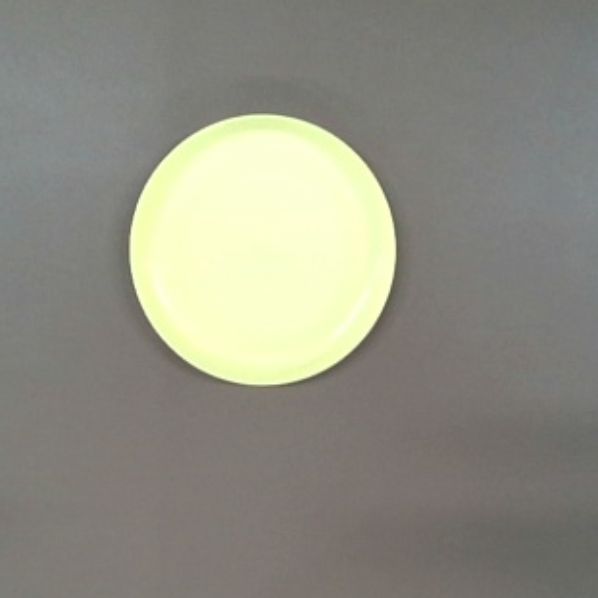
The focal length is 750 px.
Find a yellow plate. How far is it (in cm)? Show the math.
Pixel: (262, 250)
Endpoints: (263, 116), (263, 385)
Apparent size = 385 - 116 = 269 px
Actual size ≈ 18.5 cm
Depth = focal length · actual size / apparent size = 750 · 18.5 / 269 = 51.6 cm
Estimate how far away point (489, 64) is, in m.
0.50
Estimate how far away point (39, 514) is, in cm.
57.7
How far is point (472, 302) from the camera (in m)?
0.54
